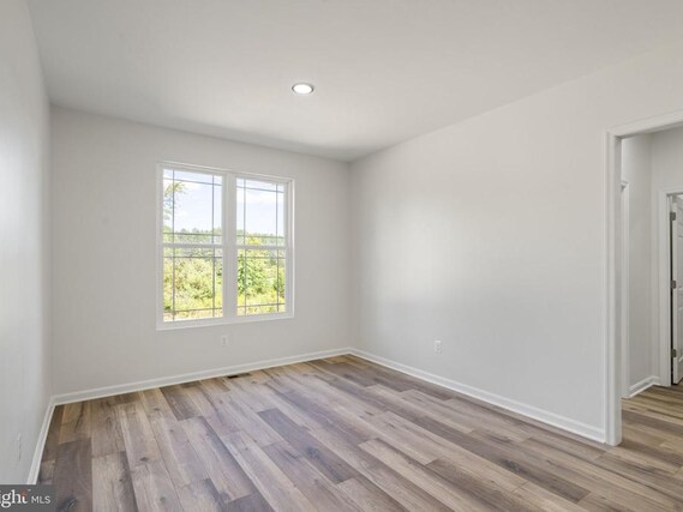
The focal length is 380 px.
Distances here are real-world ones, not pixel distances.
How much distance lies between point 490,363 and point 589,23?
2.63m

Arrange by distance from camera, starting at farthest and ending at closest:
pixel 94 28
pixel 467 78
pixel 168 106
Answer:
pixel 168 106 > pixel 467 78 > pixel 94 28

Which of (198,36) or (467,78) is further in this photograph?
(467,78)

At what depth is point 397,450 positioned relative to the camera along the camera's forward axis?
2.56 meters

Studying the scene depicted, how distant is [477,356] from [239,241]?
2888mm

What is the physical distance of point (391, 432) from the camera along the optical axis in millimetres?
2837

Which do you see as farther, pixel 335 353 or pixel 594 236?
pixel 335 353

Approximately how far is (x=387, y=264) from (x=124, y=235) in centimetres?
281

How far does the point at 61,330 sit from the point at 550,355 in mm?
4152

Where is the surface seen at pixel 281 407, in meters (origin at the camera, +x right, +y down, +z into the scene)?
(-0.52, 1.32, 3.38)

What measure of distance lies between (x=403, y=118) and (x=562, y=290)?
2.07 m

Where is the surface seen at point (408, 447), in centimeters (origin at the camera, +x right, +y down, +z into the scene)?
(46, 130, 259)

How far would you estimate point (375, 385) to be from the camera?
391cm

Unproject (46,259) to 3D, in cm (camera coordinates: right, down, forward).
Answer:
(-231, 3, 311)

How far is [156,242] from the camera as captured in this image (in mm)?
3991

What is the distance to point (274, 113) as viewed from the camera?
3580 mm

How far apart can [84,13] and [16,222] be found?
1215 mm

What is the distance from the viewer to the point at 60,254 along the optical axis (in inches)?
138

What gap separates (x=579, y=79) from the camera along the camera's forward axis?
277 centimetres

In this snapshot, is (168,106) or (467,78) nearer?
(467,78)

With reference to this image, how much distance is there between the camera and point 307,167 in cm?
497

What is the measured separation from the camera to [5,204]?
168 cm

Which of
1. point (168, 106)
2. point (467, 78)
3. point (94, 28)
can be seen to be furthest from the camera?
point (168, 106)
